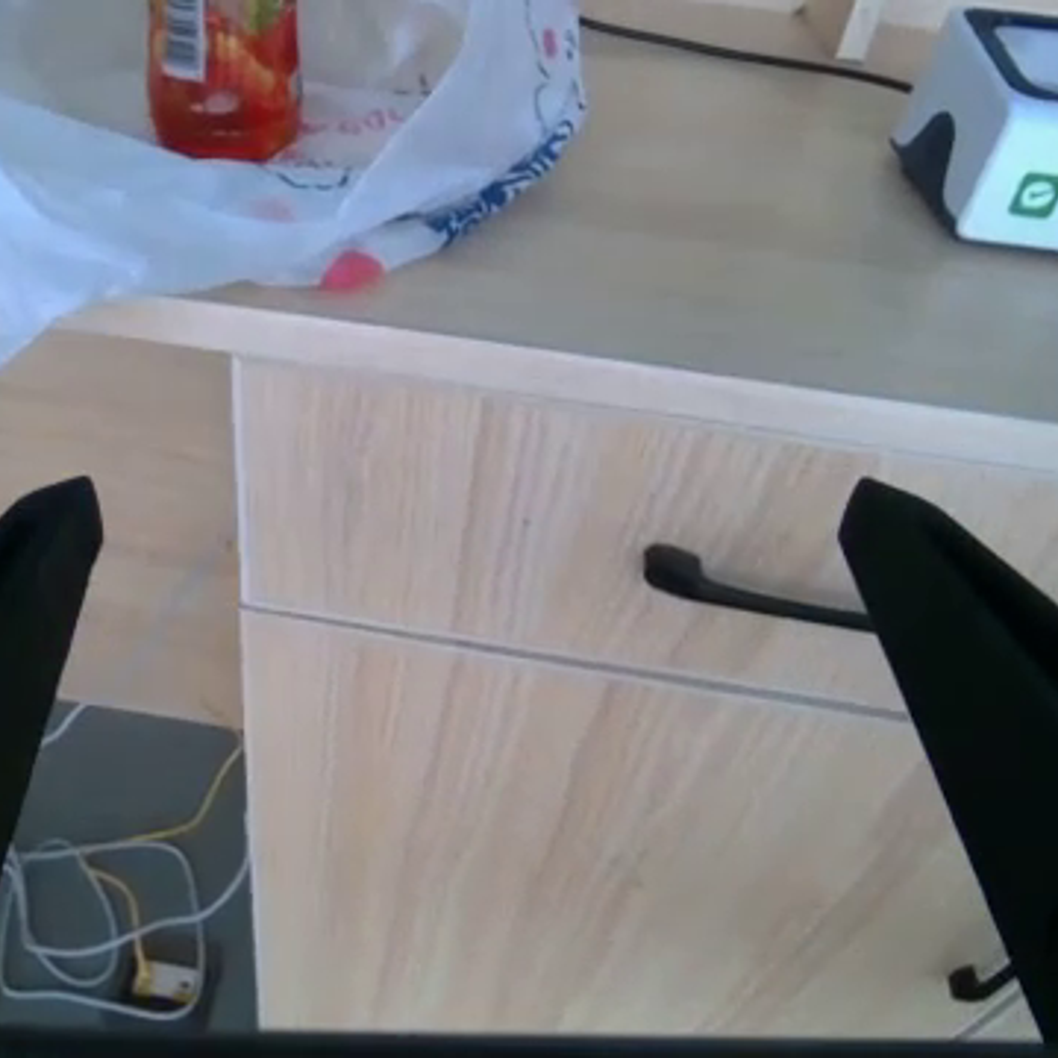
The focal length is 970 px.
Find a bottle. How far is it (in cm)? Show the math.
Position in the image: (221, 42)
Endpoints: (148, 80), (298, 80)
Size in the image = 298 - 148 = 150 px
True size ~ 5.9 cm
Distance from the camera = focal length * true size / size in the image = 970 * 5.9 / 150 = 38.2 cm
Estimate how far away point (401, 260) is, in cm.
33.8
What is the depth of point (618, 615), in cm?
38.7
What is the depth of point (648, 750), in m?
0.444
